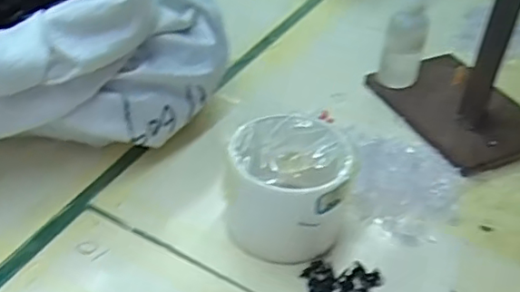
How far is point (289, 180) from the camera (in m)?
0.389
